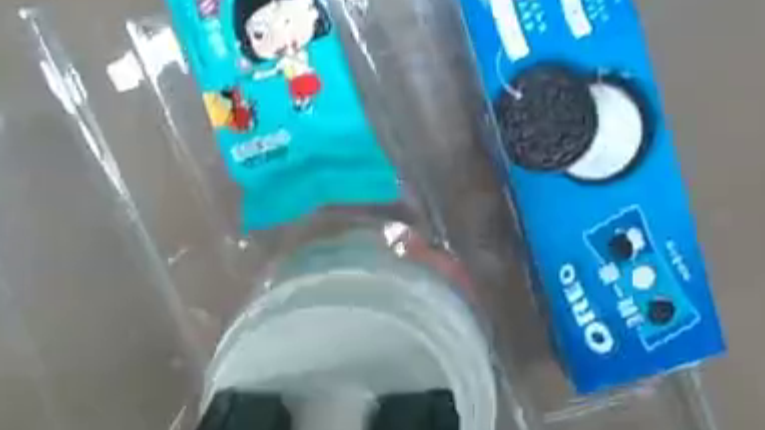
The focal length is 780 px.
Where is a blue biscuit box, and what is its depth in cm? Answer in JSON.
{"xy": [547, 9], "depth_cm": 28.0}
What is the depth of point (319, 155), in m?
0.249
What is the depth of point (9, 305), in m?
0.381
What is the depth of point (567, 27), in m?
0.281
